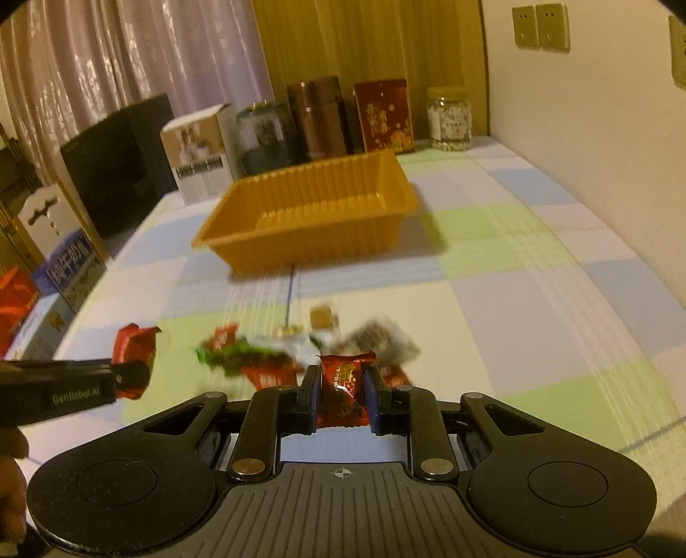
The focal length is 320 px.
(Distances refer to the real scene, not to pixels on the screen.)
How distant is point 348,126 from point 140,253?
0.491m

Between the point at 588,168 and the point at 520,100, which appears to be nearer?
the point at 588,168

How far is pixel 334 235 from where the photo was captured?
1.175ft

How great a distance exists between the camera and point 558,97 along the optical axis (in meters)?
0.375

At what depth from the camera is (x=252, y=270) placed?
1.327 ft

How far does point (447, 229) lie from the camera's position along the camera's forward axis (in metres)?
0.398

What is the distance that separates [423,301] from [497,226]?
17.6 cm

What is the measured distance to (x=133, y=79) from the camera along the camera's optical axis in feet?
3.477

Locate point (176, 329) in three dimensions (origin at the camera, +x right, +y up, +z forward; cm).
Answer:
(-19.8, -3.8, 34.2)

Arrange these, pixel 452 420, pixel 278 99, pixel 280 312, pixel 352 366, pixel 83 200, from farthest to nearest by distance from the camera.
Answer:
pixel 83 200
pixel 278 99
pixel 280 312
pixel 352 366
pixel 452 420

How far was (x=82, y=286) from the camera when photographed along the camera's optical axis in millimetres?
737

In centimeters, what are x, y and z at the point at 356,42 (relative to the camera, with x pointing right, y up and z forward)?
(2.7, 54.9, 53.2)

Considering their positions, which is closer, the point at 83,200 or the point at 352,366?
the point at 352,366

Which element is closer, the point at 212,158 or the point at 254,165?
the point at 212,158

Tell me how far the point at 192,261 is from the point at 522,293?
0.446 m

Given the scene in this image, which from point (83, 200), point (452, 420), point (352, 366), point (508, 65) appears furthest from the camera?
point (83, 200)

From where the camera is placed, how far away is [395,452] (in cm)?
20.5

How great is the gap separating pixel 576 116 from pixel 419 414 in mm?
550

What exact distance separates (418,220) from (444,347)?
21.7 centimetres

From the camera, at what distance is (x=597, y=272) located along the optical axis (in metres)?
0.292

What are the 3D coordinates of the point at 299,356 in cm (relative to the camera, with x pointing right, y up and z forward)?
(-3.5, -4.7, 24.7)

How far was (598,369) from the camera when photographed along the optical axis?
21.0 cm

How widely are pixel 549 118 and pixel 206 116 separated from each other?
2.116 ft
